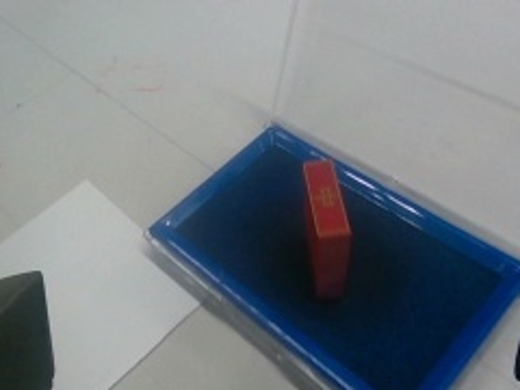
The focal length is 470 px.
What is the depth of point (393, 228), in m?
0.193
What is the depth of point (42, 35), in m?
0.337
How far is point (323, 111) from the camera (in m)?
0.256
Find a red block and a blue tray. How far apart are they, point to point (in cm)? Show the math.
Red block: pixel (323, 228), depth ~ 14.6 cm
Blue tray: pixel (215, 224), depth ~ 20.6 cm
Difference across the image ~ 3.7 cm
Depth difference = 20.6 - 14.6 = 6.0 cm
Straight-line distance = sqrt(difference across the image**2 + depth difference**2) = sqrt(3.7**2 + 6.0**2) = 7.0 cm
